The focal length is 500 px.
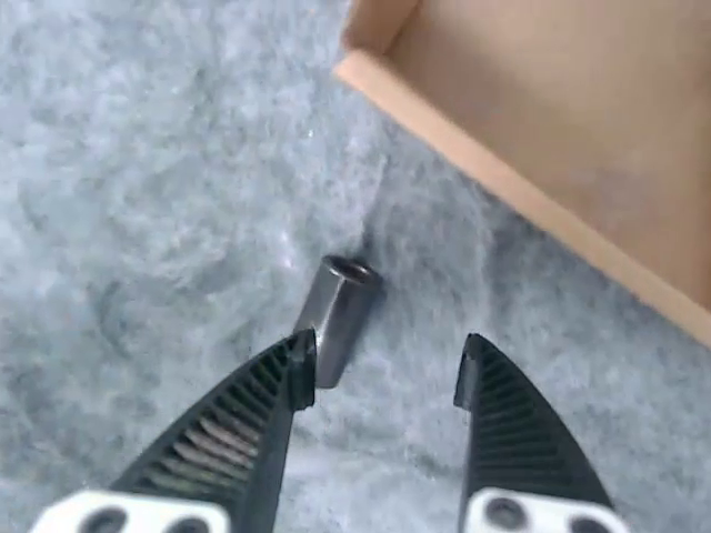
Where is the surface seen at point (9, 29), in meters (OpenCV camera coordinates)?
(-0.120, -0.080, 0.167)

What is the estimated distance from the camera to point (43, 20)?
165 millimetres

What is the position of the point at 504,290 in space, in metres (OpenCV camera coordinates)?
(0.042, 0.007, 0.149)

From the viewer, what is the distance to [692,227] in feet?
0.455

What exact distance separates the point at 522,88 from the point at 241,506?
0.409 ft

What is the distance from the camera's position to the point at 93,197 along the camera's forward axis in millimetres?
170

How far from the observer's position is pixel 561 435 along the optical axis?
94 mm

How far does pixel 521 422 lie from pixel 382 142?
9.1cm

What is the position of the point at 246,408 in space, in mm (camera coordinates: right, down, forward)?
(-23, 27, 97)

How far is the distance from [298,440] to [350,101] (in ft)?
0.358

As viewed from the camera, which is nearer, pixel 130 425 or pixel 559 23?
pixel 559 23

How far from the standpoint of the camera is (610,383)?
5.79 inches

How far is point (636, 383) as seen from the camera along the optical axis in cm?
14.6

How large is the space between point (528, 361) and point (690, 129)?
0.078 meters

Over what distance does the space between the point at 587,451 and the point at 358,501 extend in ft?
0.240

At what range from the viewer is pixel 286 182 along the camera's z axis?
15.9cm

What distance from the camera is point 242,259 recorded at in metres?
0.163

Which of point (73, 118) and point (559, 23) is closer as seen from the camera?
point (559, 23)

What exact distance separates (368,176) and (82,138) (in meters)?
0.098

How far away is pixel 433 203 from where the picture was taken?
15.1cm

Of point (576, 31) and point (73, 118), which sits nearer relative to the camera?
point (576, 31)
